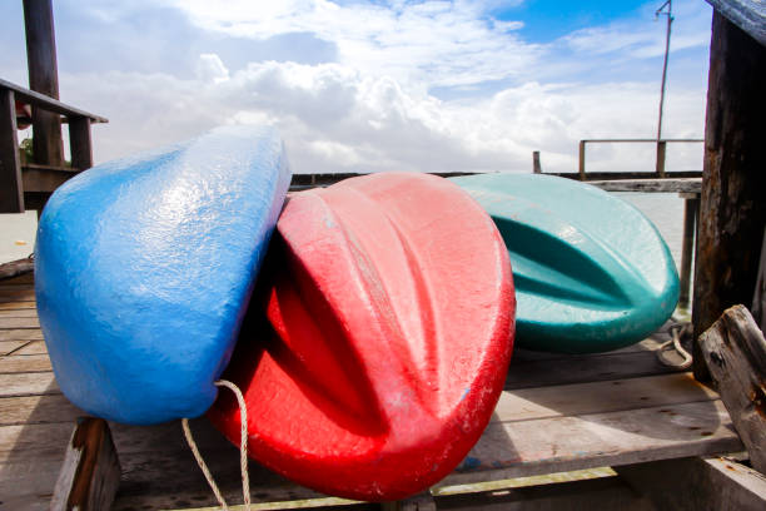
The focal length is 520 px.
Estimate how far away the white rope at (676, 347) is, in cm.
226.6
